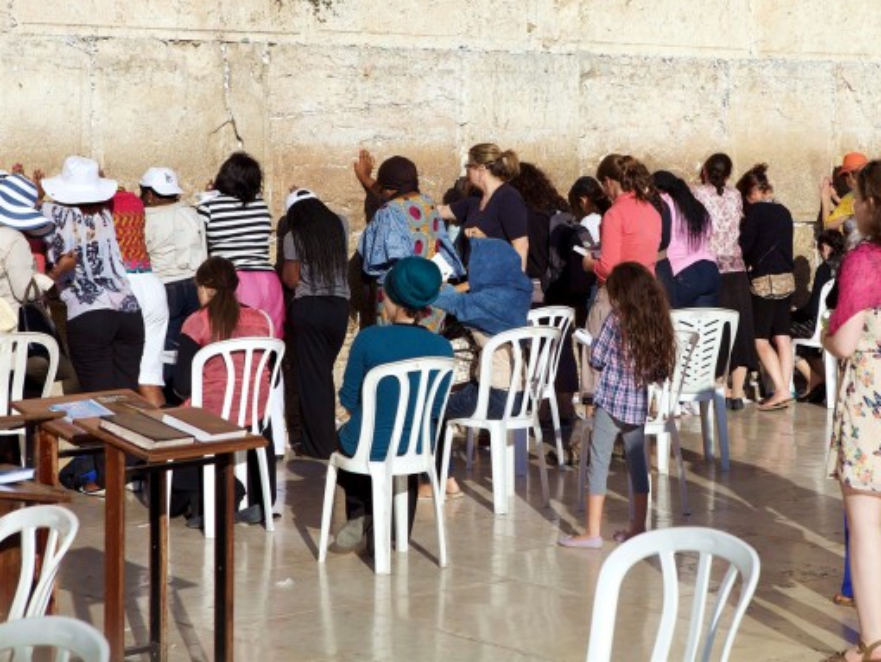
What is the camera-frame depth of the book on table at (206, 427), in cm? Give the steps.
Edge pixels: (155, 417), (246, 434)
Real size across the view ≈ 28.0 cm
Size in pixels = √((246 - 155)² + (434 - 417)²) = 93 px
Focal length ≈ 1750 px
Distance = focal length × real size / size in pixels = 1750 × 28.0 / 93 = 526.9 cm
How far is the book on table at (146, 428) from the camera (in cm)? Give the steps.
Edge pixels: (99, 423), (193, 441)
Real size across the view ≈ 27.6 cm
Size in pixels = √((193 - 99)² + (441 - 423)²) = 96 px
Distance = focal length × real size / size in pixels = 1750 × 27.6 / 96 = 503.1 cm
